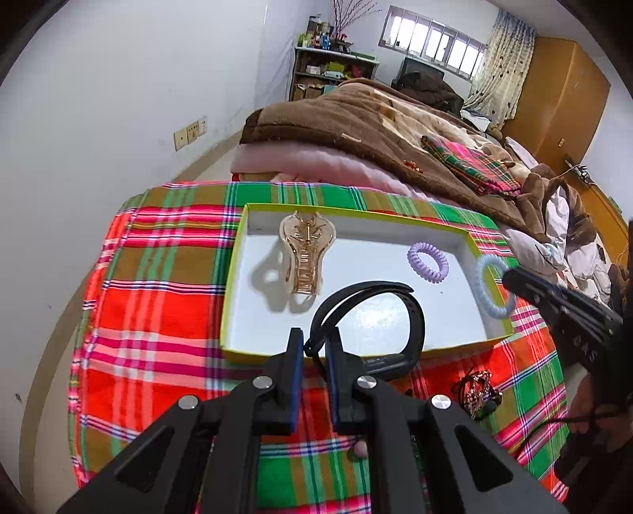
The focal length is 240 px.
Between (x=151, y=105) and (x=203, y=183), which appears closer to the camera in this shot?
(x=203, y=183)

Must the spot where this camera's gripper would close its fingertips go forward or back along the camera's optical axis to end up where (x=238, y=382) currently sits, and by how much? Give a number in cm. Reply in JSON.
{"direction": "forward", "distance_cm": 3.1}

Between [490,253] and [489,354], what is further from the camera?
[490,253]

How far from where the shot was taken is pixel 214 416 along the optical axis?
0.061m

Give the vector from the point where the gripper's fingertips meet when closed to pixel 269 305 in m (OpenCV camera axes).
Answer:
(-0.037, -0.007, 0.074)

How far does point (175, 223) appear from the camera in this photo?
0.241m

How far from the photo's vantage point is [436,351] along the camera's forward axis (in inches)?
6.74

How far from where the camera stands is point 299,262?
19.2cm

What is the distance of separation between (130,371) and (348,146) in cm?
46.9

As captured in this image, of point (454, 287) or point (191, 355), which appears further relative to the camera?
point (454, 287)

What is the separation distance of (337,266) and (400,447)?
7.98 inches

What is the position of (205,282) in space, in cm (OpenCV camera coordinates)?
(-9.8, 1.0, 20.8)

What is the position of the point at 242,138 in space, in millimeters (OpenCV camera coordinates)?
(-143, -273, 429)

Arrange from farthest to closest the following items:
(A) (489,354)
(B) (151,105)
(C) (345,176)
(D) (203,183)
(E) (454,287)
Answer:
(B) (151,105) > (C) (345,176) > (D) (203,183) > (E) (454,287) > (A) (489,354)

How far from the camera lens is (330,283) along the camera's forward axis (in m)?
0.229

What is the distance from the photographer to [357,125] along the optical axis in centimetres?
47.6

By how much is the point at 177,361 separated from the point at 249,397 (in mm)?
128

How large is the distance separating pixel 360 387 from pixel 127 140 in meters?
1.000

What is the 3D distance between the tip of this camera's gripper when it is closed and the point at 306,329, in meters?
0.067

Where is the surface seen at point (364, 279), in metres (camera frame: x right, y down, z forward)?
(0.051, 0.007, 0.237)

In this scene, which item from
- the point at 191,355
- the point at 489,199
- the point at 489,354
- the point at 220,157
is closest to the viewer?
the point at 191,355

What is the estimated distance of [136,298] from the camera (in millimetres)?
180

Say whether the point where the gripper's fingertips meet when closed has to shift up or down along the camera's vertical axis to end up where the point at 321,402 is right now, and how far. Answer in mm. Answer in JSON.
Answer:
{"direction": "down", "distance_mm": 63}

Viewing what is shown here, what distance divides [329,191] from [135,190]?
2.857 ft

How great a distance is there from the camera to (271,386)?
0.074 m

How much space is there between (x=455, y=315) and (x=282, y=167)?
0.392m

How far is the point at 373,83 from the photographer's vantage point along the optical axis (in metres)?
1.249
